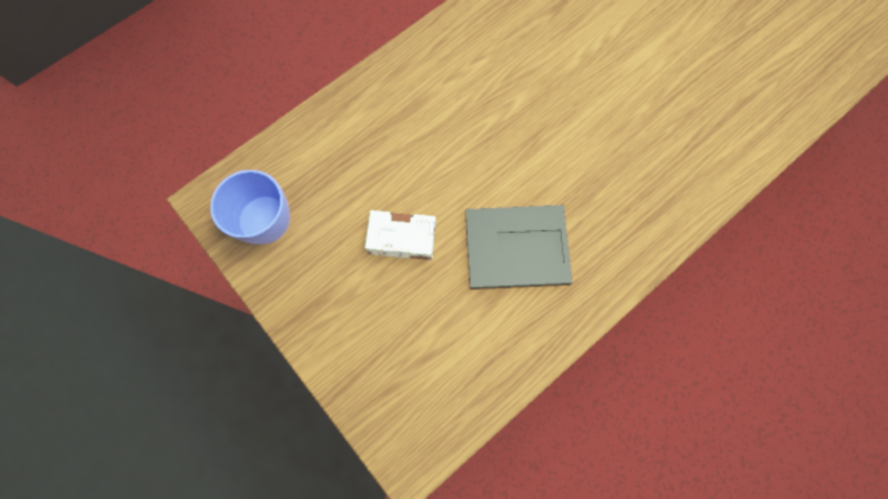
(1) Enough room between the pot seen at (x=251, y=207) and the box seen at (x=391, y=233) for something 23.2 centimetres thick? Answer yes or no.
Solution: no
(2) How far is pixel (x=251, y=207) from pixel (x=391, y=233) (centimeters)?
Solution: around 23.5 centimetres
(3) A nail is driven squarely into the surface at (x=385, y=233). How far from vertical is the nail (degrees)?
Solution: around 0°
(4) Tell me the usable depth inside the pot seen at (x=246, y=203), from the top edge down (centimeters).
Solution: around 7.1 centimetres
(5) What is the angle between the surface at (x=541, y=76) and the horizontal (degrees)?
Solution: around 0°
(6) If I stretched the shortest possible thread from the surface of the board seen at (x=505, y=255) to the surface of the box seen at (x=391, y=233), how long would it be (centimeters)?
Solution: around 4.7 centimetres
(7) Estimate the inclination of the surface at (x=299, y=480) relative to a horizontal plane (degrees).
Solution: around 90°
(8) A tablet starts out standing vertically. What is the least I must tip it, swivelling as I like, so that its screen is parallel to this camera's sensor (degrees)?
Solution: around 74°
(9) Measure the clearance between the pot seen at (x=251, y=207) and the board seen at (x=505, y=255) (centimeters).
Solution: around 26.8 centimetres
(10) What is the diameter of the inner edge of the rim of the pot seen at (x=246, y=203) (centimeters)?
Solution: around 9.7 centimetres
